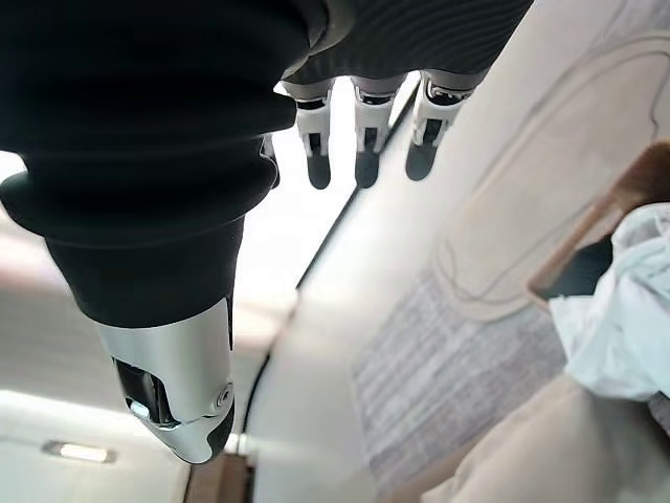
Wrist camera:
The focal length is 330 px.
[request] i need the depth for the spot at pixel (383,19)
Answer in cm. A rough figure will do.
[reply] 7 cm
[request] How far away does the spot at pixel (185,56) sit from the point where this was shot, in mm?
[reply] 44 mm
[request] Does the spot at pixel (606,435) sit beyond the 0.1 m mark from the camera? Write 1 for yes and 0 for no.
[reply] 1
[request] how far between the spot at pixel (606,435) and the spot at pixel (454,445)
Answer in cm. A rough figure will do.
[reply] 50 cm
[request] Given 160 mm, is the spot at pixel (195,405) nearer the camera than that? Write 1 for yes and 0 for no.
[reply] 1
